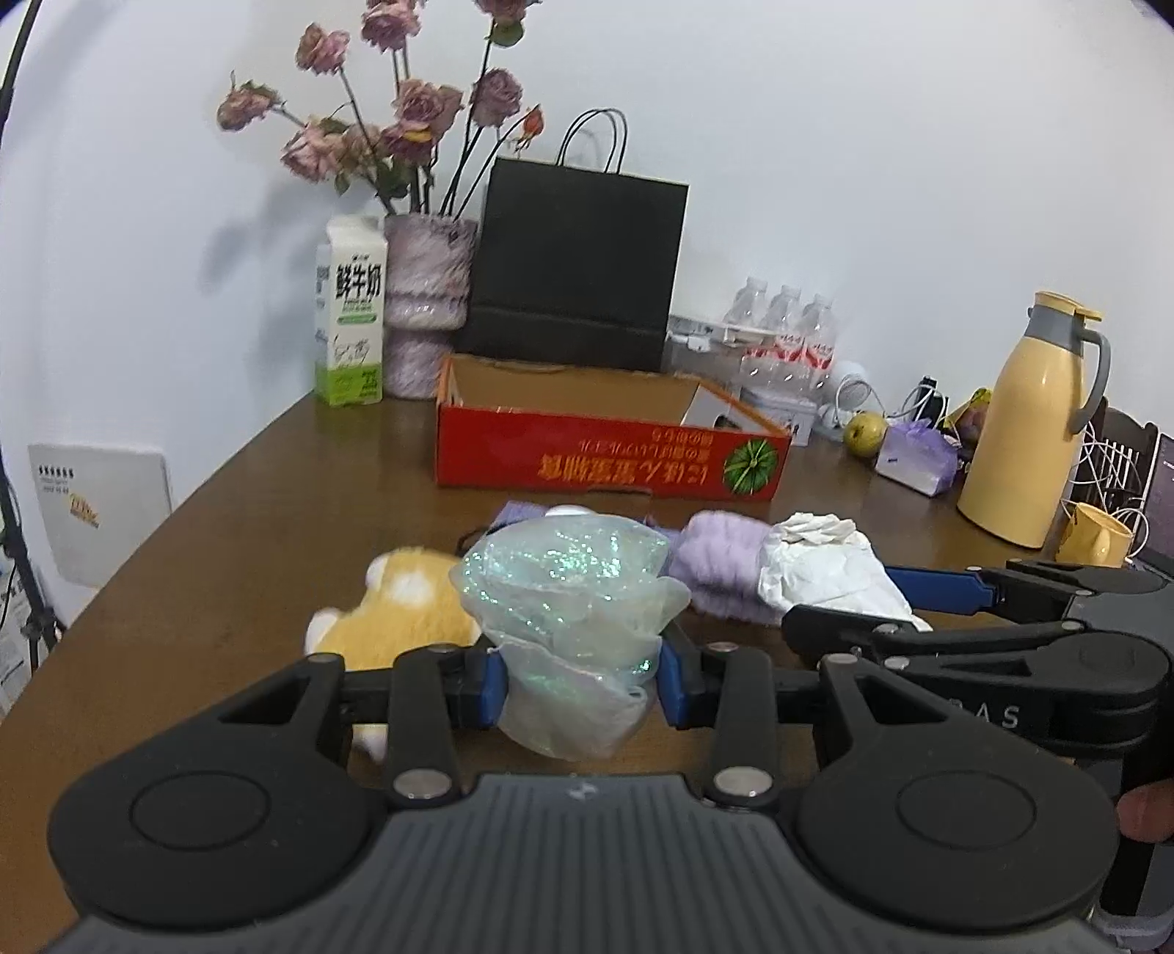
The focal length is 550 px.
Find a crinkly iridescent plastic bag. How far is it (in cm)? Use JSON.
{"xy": [572, 601], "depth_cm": 12.1}
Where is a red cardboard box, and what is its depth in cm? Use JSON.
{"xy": [511, 422], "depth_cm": 44.1}
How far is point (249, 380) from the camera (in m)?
0.755
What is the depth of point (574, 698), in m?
0.118
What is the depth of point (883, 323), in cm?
84.6
